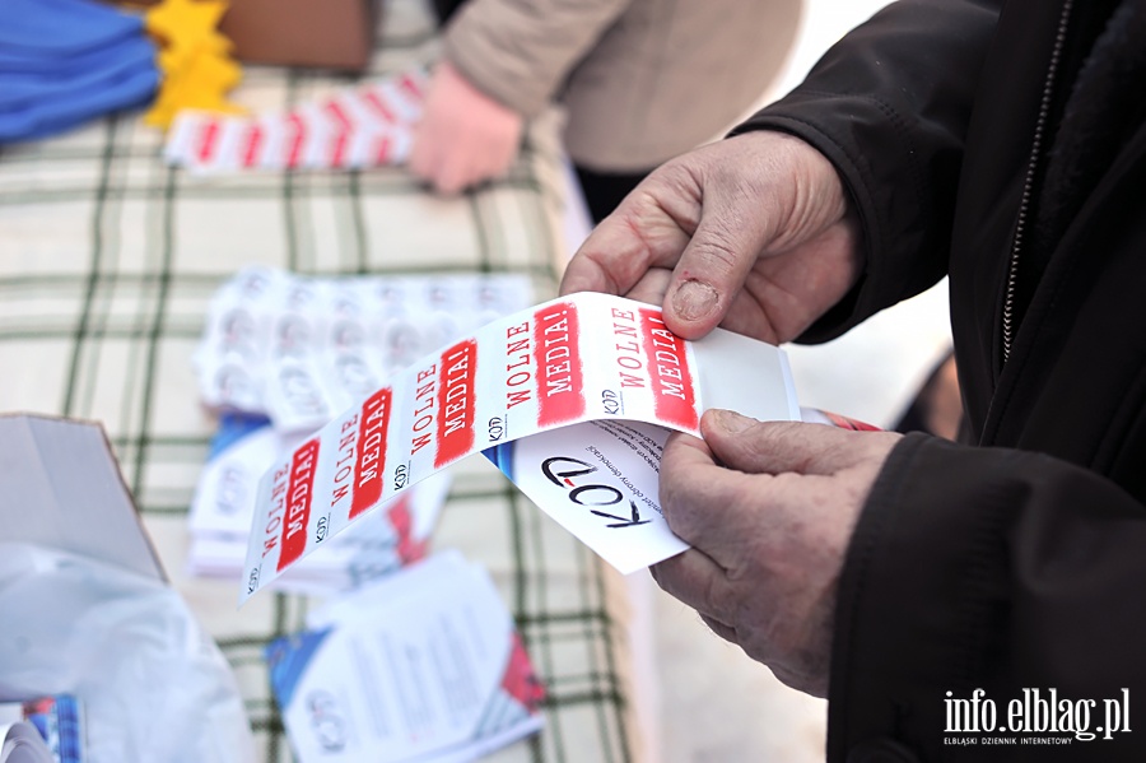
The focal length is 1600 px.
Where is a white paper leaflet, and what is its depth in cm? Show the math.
Location: (516, 408)
Endpoints: (260, 492), (779, 350)
Span in the image = sqrt((779 - 260)^2 + (492 - 350)^2) = 538 px
Real span ≈ 17.0 cm
Depth = focal length * real span / span in the image = 1600 * 17.0 / 538 = 50.6 cm
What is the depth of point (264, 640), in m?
0.640
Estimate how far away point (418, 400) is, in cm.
51.3
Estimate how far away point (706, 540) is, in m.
0.469
